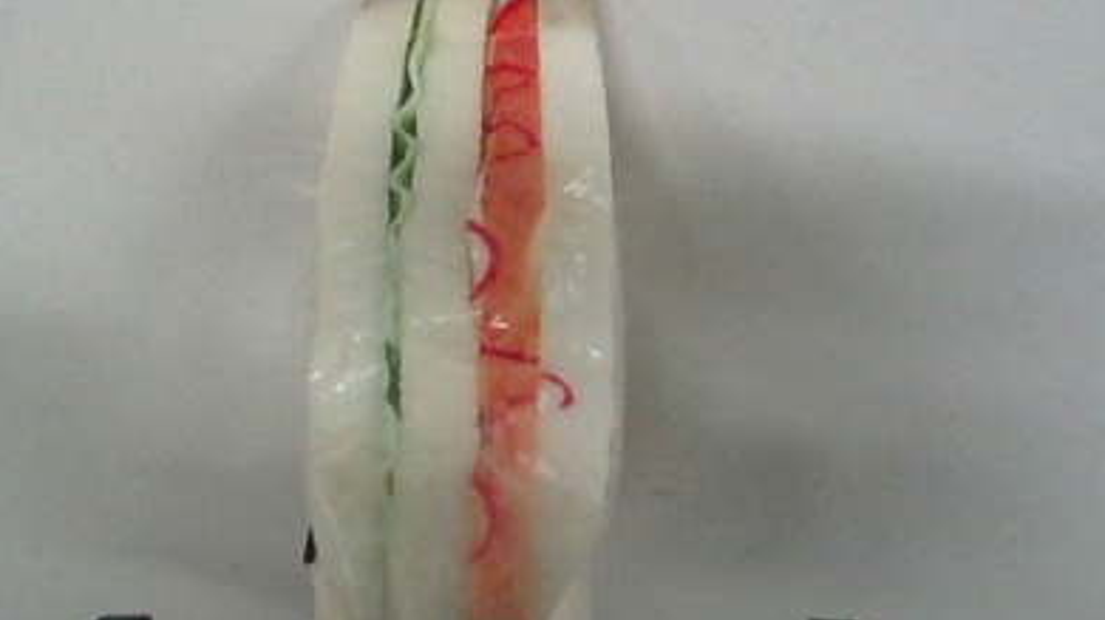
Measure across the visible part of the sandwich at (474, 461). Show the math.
True size ~ 4.8 cm
Edge pixels: (304, 461), (616, 461)
Size in pixels = 616 - 304 = 312 px
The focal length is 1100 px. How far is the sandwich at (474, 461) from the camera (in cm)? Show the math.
Distance = focal length * true size / size in pixels = 1100 * 4.8 / 312 = 16.9 cm
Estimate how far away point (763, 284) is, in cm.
23.8
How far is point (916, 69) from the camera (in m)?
0.223
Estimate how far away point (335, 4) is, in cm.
21.9
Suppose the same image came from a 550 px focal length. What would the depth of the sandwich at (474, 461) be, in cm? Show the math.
Distance = focal length * true size / size in pixels = 550 * 4.8 / 312 = 8.5 cm
